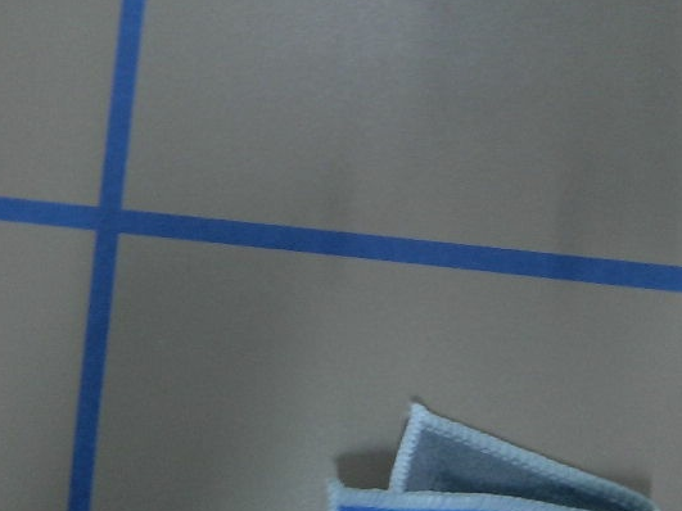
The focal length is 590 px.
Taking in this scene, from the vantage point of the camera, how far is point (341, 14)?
0.243 meters

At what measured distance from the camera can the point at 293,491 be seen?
0.826 feet

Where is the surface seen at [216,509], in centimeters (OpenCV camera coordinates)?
(-5.3, 10.8, 25.5)

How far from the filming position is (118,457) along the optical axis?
259 mm

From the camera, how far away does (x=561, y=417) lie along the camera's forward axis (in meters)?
0.239

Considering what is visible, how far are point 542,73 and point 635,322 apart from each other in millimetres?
107

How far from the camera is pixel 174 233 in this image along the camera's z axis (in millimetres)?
253

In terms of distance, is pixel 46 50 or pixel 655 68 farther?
pixel 46 50

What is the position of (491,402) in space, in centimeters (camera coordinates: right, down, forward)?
(6.2, 6.0, 24.2)

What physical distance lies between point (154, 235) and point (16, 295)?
0.222 feet

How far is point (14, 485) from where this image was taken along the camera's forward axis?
0.265 meters

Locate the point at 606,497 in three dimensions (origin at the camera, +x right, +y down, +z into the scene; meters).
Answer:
(0.105, 0.096, 0.233)

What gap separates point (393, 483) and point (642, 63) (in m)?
0.193

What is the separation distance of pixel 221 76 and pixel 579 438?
8.24 inches

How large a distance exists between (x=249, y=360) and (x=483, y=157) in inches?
5.05

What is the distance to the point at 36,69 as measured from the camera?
257 mm

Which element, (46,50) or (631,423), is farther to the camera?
(46,50)

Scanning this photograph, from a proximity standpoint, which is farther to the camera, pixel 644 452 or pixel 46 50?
pixel 46 50

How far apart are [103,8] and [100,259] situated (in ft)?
0.350

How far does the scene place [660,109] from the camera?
231 millimetres

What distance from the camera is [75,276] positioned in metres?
0.259
